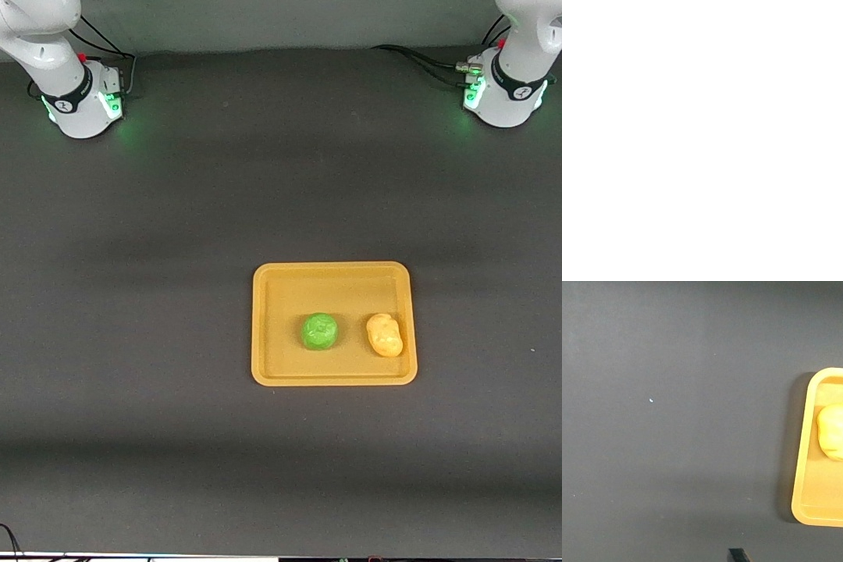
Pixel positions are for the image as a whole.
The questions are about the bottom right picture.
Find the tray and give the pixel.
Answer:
(821,510)

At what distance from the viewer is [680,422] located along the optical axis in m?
0.57

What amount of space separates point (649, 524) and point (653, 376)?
26.1cm

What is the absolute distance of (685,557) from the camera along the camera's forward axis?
23.41 inches

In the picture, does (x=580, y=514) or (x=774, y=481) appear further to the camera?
(x=774, y=481)

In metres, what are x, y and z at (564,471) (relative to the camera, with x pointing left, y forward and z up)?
(0.239, 0.550, -0.088)

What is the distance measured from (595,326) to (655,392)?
0.15 meters

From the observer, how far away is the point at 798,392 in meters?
0.59

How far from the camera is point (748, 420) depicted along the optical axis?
0.59 meters

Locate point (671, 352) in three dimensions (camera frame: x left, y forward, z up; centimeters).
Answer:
(5.2, 55.8, 11.3)

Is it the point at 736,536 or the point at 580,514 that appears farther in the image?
the point at 736,536

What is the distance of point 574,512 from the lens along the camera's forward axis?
1.833 feet

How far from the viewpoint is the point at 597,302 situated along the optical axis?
534 mm

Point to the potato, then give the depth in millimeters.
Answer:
(840, 431), 568 millimeters

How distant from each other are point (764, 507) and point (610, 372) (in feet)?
1.17

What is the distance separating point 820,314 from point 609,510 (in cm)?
48.4

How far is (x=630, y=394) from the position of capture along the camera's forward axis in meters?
0.55

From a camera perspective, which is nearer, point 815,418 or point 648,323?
point 648,323

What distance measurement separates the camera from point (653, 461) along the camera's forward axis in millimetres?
570
